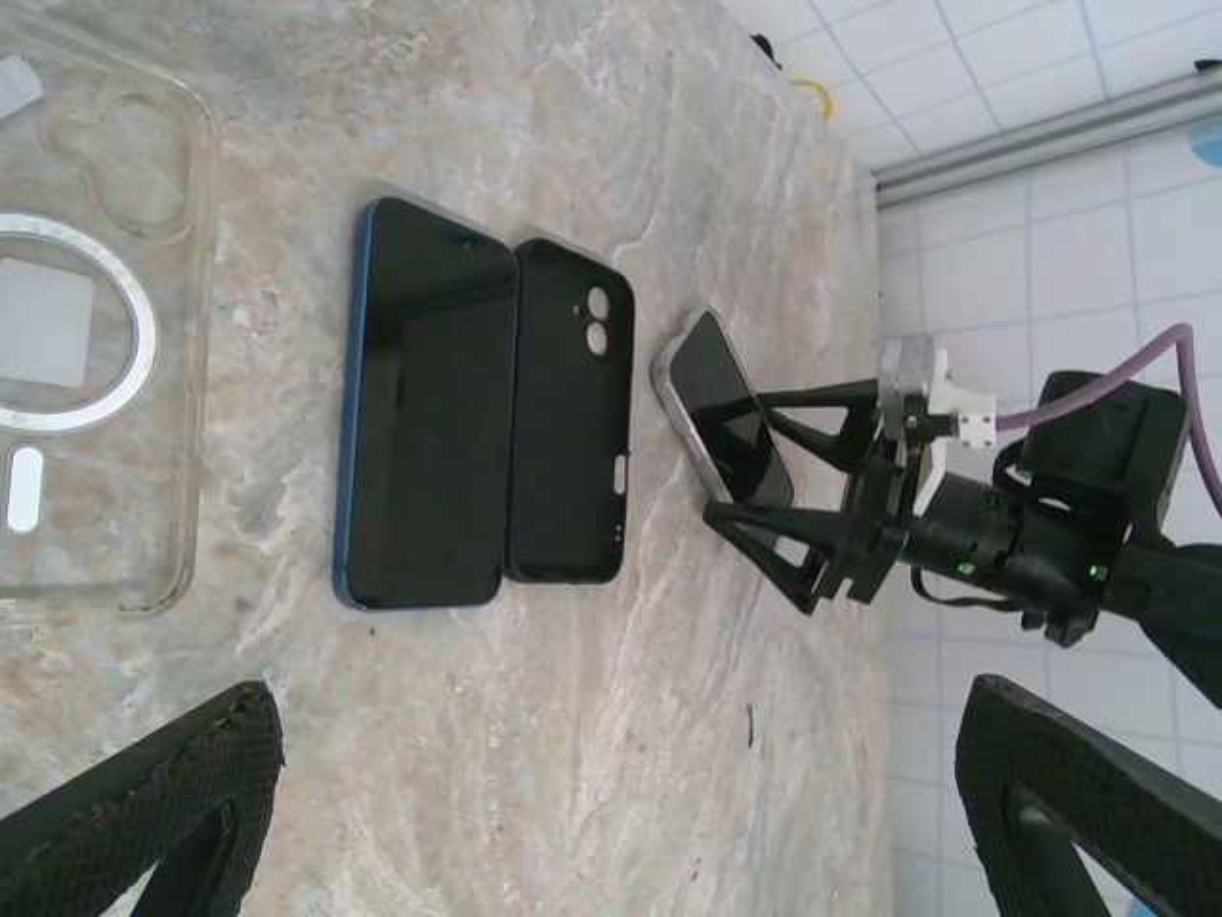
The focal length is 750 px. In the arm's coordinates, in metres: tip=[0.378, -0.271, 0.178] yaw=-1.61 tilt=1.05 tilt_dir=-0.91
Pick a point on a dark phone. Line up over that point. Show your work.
Dark phone: at (434, 285)
Where the gripper would land: (113, 634)
Gap right in the picture ≈ 0.095 m
Gap up in the picture ≈ 0.120 m
Picture right, in the arm's axes = (cos(yaw), sin(yaw)) = (cos(-1.61), sin(-1.61)) = (-0.039, -0.999)
Picture up, in the arm's axes = (-sin(yaw), cos(yaw)) = (0.999, -0.039)
Move = gap right × picture right + gap up × picture up = 0.095 × (-0.039, -0.999) + 0.120 × (0.999, -0.039) = (0.116, -0.100) m
New position = tip + move = (0.378, -0.271) + (0.116, -0.100) = (0.494, -0.371) m
Length of the move = √(0.116² + (-0.100)²) = 0.153 m
Lined up already (within 0.02 m)? 0.153 ≥ 0.02, so no
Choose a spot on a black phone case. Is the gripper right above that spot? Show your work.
Black phone case: at (569, 392)
Where the gripper would land: (113, 634)
Gap right in the picture ≈ 0.177 m
Gap up in the picture ≈ 0.093 m
Picture right, in the arm's axes = (cos(yaw), sin(yaw)) = (cos(-1.61), sin(-1.61)) = (-0.039, -0.999)
Picture up, in the arm's axes = (-sin(yaw), cos(yaw)) = (0.999, -0.039)
Move = gap right × picture right + gap up × picture up = 0.177 × (-0.039, -0.999) + 0.093 × (0.999, -0.039) = (0.086, -0.180) m
New position = tip + move = (0.378, -0.271) + (0.086, -0.180) = (0.464, -0.451) m
Length of the move = √(0.086² + (-0.180)²) = 0.199 m
Lined up (within 0.02 m)? 0.199 ≥ 0.02, so no
